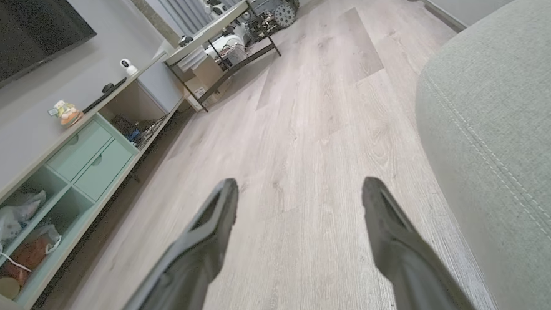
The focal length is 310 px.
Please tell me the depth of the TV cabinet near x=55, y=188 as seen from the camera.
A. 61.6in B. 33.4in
A
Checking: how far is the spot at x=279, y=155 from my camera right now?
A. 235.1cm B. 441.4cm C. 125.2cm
C
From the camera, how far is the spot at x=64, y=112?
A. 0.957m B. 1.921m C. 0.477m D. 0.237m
B
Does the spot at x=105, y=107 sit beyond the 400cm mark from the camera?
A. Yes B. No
B
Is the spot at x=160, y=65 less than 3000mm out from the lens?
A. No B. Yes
B
